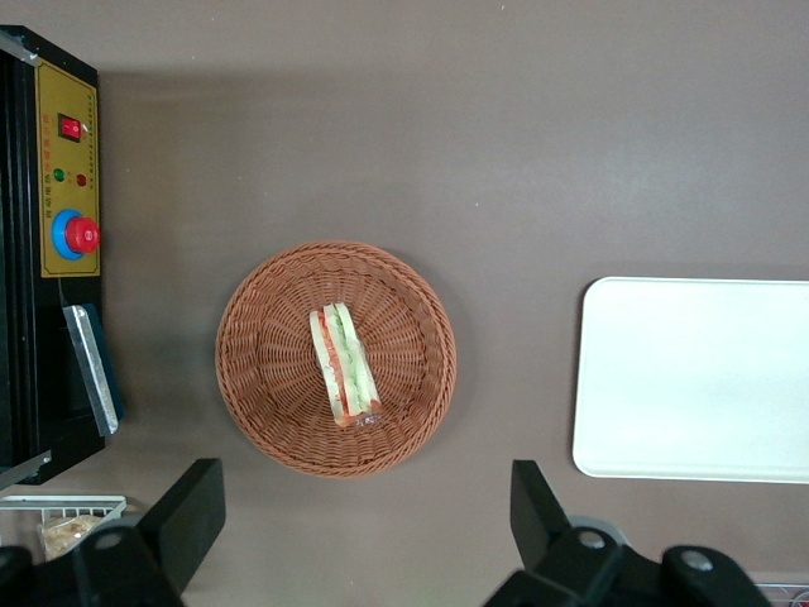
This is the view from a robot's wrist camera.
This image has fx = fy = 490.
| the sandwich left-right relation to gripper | left |
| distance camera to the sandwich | 55 centimetres |
